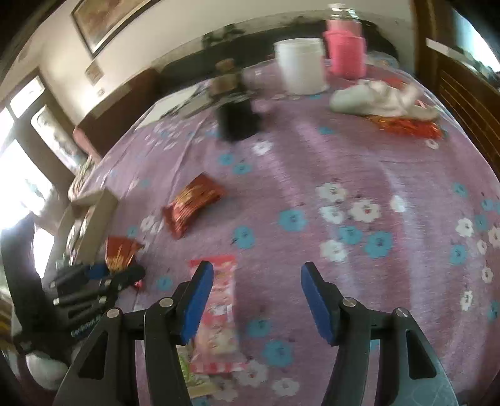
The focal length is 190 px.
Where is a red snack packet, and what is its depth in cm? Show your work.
Position in the image: (202, 192)
Edges: (168, 225), (214, 180)
Apparent span = sqrt((214 - 168)^2 + (225 - 180)^2) = 64 px
True span ≈ 7.1 cm
Depth = focal length * true span / apparent span = 190 * 7.1 / 64 = 21.1 cm
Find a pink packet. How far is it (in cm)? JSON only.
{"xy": [217, 354], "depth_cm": 11.9}
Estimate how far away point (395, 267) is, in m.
0.115
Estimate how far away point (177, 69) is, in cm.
115.1
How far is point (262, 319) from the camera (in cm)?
12.9
